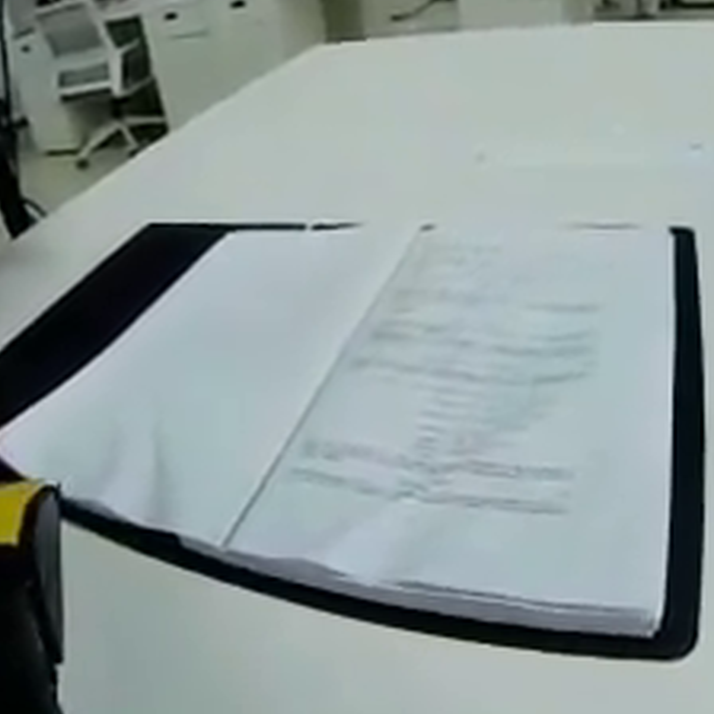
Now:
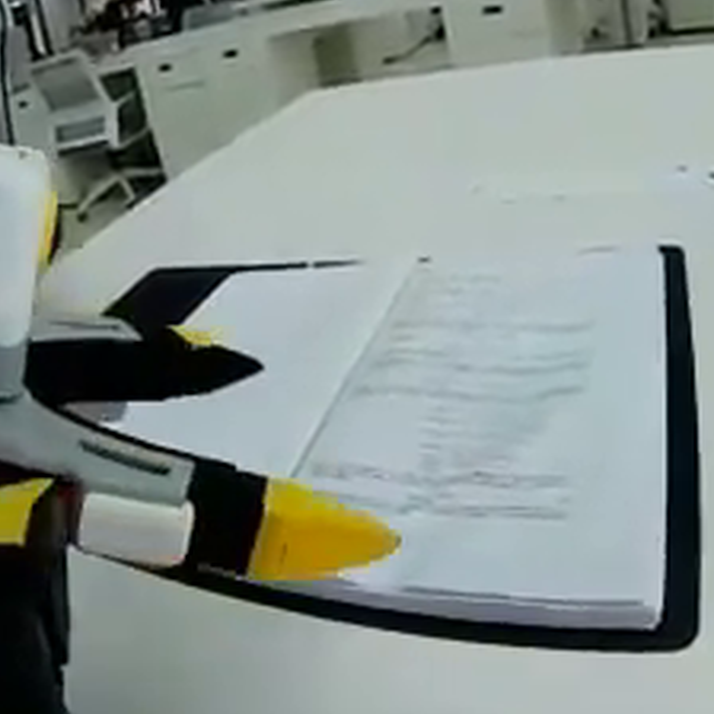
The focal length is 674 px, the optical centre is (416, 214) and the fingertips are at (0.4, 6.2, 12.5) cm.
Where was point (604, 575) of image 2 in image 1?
[602, 577]
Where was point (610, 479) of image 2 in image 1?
[612, 473]
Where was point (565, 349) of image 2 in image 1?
[571, 330]
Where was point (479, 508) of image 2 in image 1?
[475, 498]
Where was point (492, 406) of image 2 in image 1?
[494, 388]
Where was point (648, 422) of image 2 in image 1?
[653, 413]
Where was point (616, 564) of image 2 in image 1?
[615, 565]
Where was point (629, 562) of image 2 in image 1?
[628, 564]
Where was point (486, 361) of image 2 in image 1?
[489, 340]
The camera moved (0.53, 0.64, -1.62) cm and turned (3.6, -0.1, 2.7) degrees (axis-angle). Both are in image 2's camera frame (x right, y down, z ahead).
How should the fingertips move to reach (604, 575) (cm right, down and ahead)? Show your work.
In image 1: (602, 577)
Lens distortion: significant, but it mostly cancels in the depth
With the camera's turn undone = (602, 577) rotated by (-3.6, 0.1, -2.7) degrees = (629, 624)
Disparity in y = 624 − 575 = 49 px
Pixels from centre = 624 − 214 = 410 px
Depth = (focal length × move down − pixels from centre × move ahead) / disparity = (674 × 0.64 − 410 × (-1.62)) / 49 = (431.36 − (-664.2)) / 49 = 1095.56 / 49 = 22.4 cm
Right of the camera ≈ 7.2 cm
Down from the camera ≈ 13.8 cm
Offset = (right, down, depth) − fingertips = (7.2, 13.8, 22.4) − (0.4, 6.2, 12.5) = (6.8, 7.6, 9.9) cm
Between the fingers? no
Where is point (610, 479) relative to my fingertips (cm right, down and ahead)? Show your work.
In image 1: (612, 473)
Lens distortion: significant, but it mostly cancels in the depth
With the camera's turn undone = (612, 473) rotated by (-3.6, 0.1, -2.7) degrees = (632, 513)
Disparity in y = 513 − 479 = 34 px
Pixels from centre = 513 − 214 = 299 px
Depth = (focal length × move down − pixels from centre × move ahead) / disparity = (674 × 0.64 − 299 × (-1.62)) / 34 = (431.36 − (-484.38)) / 34 = 915.74 / 34 = 26.9 cm
Right of the camera ≈ 8.5 cm
Down from the camera ≈ 11.6 cm
Offset = (right, down, depth) − fingertips = (8.5, 11.6, 26.9) − (0.4, 6.2, 12.5) = (8.1, 5.4, 14.4) cm
Between the fingers? no
